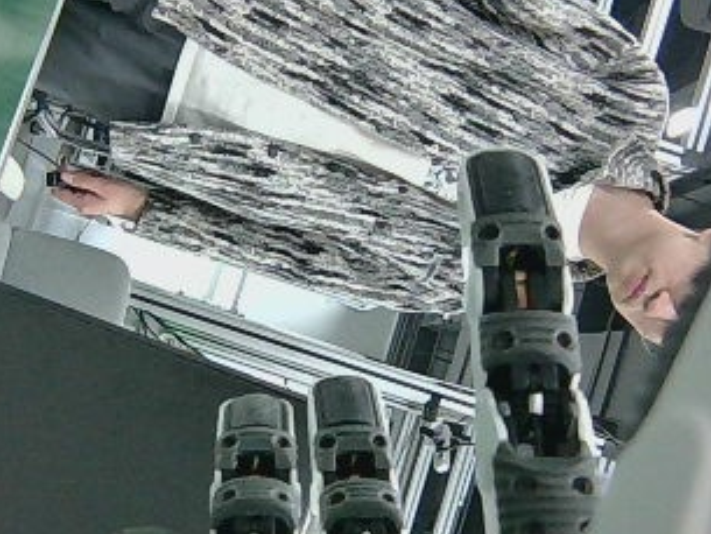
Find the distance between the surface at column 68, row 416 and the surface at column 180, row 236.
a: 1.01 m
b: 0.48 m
a

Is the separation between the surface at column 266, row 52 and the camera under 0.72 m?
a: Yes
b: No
b

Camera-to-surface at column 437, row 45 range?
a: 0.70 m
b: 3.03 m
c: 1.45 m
c

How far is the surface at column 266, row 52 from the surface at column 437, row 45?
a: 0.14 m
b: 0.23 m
b

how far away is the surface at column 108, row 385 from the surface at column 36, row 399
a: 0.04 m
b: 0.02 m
a

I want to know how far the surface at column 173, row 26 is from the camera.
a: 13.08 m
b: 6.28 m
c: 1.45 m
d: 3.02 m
c

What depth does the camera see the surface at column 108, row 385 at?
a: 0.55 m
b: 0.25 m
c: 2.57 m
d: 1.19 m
a

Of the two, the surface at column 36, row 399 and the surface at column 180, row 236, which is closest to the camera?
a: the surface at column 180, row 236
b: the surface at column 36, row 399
b

